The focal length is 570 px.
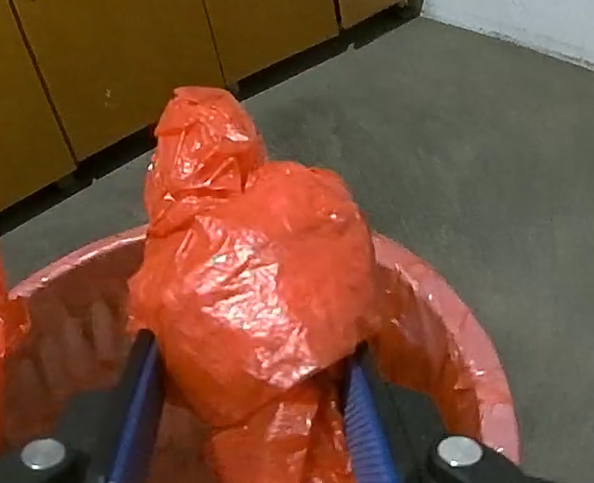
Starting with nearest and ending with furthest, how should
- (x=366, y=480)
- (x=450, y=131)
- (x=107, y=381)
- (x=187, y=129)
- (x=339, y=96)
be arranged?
(x=366, y=480) → (x=187, y=129) → (x=107, y=381) → (x=450, y=131) → (x=339, y=96)

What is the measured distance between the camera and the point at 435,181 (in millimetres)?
1070

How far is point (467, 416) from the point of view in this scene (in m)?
0.212

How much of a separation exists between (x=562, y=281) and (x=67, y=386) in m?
0.765

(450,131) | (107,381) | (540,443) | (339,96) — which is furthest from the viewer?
(339,96)

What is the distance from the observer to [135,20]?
113.6cm

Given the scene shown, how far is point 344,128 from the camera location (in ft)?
4.132

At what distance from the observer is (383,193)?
3.524ft

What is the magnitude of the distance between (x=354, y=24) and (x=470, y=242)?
837 mm

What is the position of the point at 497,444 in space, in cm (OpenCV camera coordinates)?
(7.3, 7.3, 18.8)

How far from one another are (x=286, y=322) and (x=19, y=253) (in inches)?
46.27

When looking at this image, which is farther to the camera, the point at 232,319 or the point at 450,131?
the point at 450,131

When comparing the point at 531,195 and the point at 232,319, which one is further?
the point at 531,195

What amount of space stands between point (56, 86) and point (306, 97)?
23.93 inches

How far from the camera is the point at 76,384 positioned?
314 millimetres

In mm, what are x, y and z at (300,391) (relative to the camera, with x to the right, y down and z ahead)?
(1, 29, 106)

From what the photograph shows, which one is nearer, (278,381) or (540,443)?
(278,381)

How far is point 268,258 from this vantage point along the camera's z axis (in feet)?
0.359

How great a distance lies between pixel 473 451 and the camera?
3.11 inches

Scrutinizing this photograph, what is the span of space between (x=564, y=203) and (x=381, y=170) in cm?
36.9

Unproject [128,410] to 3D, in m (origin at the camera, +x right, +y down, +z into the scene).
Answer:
(-0.027, 0.028, 0.089)

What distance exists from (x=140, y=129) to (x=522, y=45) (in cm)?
105.0

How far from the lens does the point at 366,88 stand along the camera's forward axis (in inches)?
54.31
